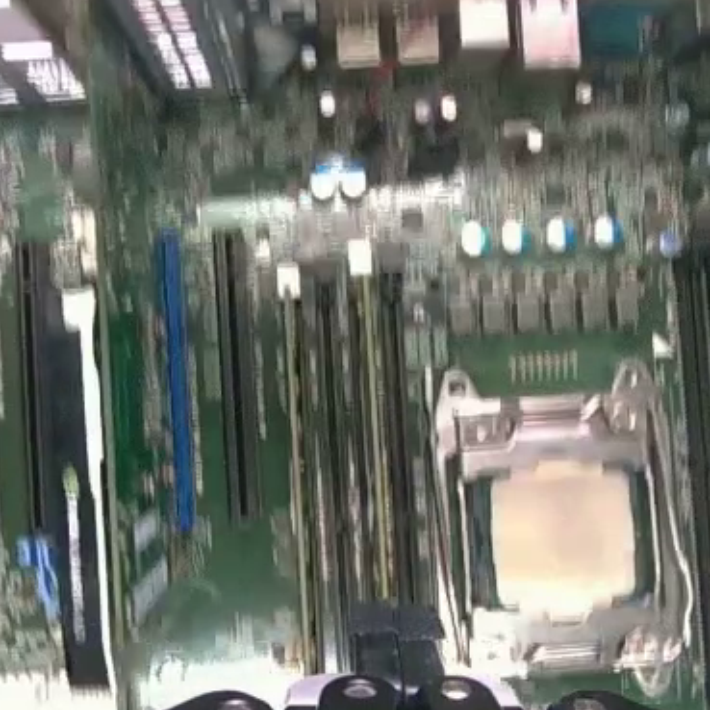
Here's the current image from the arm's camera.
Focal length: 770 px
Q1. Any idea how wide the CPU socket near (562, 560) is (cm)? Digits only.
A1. 7.7

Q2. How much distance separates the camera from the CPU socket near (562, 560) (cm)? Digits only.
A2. 23.1

